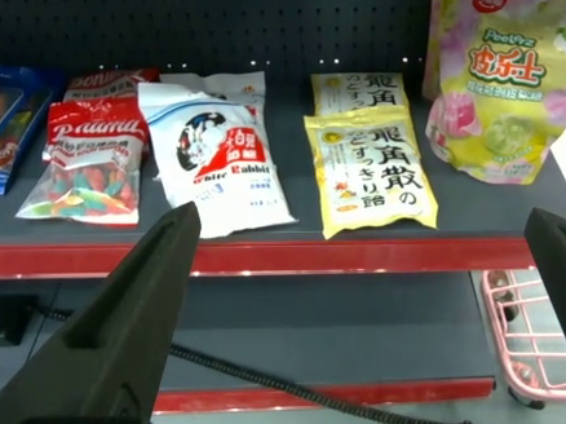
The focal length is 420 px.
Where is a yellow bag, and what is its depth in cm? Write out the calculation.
Position in the image: (374, 185)
Opposite edges: (317, 179), (420, 165)
Span in the image = sqrt((420 - 317)^2 + (179 - 165)^2) = 104 px
Physical span ≈ 12.1 cm
Distance = focal length * physical span / span in the image = 420 * 12.1 / 104 = 48.9 cm
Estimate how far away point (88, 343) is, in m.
0.084
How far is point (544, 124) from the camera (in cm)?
44.1
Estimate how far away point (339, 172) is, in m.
0.478
